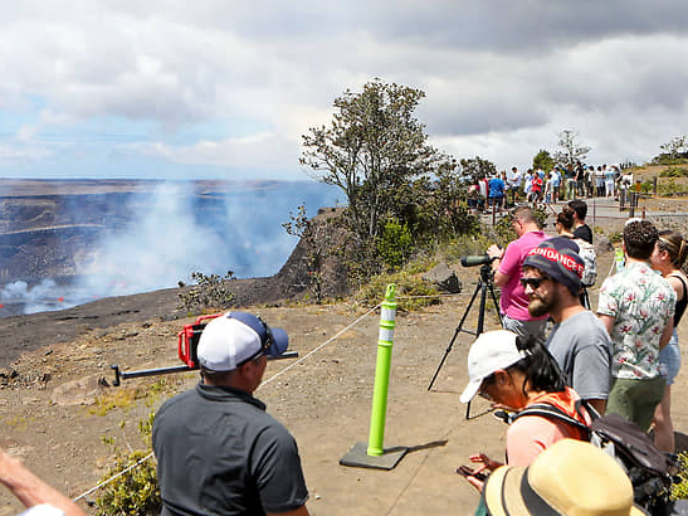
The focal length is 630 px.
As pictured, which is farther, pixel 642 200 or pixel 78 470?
pixel 642 200

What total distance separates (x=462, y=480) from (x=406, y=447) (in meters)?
0.68

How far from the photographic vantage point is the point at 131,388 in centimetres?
813

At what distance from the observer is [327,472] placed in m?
4.95

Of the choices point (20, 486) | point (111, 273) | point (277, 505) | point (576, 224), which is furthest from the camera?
point (111, 273)

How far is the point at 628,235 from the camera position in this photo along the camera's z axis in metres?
3.87

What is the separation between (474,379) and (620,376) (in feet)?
5.97

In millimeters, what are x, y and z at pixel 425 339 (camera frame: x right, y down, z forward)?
(1209, 1208, 9394)

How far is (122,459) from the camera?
5.40 m

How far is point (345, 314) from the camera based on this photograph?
11877mm

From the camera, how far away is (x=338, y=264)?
23.4 metres

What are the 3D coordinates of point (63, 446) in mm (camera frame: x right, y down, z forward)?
(-2761, 1851, 6051)

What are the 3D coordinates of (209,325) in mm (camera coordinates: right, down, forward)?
(-494, 247, 2279)

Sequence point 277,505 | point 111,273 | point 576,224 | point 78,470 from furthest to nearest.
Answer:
point 111,273 > point 576,224 > point 78,470 > point 277,505

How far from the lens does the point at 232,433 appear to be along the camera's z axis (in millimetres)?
2031

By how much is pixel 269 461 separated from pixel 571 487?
0.92 m

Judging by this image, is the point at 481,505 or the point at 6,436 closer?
the point at 481,505

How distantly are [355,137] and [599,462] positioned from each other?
63.2 feet

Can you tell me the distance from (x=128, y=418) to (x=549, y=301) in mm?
5205

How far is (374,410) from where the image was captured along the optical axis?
5.10 metres

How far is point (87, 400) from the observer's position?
7.70 metres

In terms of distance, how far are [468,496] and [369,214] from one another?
17.0 metres

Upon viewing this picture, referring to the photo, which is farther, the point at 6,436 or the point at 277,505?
the point at 6,436
